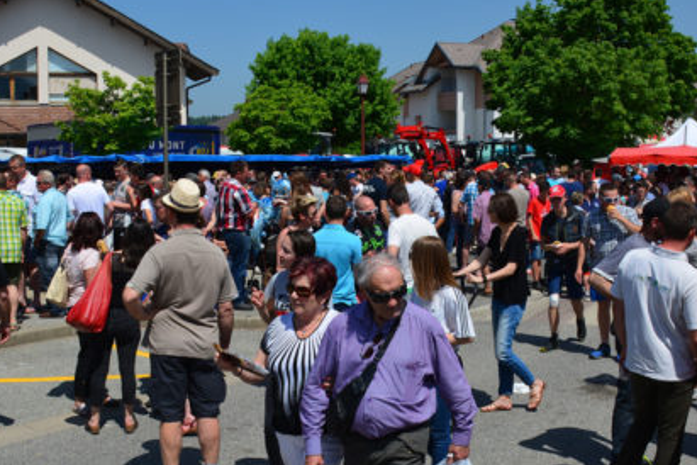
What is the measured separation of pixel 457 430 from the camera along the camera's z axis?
3447mm

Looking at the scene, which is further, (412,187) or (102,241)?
(412,187)

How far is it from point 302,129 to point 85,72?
1233 centimetres

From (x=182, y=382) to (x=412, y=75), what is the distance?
73.7m

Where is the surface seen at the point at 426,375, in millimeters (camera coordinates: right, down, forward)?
(344, 634, 3391)

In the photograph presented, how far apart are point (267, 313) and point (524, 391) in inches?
124

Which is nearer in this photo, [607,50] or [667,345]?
[667,345]

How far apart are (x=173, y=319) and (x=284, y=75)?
162 ft

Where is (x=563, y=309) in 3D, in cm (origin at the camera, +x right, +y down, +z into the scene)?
(312, 111, 1115)

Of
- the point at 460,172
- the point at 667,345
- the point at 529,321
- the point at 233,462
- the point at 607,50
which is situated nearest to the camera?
the point at 667,345

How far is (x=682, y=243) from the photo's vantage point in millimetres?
4336

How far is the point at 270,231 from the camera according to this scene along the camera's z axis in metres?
10.7

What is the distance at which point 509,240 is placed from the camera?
6.41 meters

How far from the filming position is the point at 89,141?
2403cm

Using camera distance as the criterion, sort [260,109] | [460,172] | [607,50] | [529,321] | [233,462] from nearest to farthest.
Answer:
[233,462]
[529,321]
[460,172]
[607,50]
[260,109]

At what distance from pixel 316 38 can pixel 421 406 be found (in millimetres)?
52036

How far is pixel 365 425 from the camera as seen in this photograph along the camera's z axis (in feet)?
10.7

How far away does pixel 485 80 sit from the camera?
40270 millimetres

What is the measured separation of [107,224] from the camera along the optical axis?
1029 centimetres

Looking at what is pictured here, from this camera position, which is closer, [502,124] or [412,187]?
[412,187]

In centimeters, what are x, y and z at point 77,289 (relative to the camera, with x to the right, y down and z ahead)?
(-229, 48, 627)

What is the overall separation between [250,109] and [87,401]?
120 feet

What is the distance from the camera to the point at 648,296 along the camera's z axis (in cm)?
441
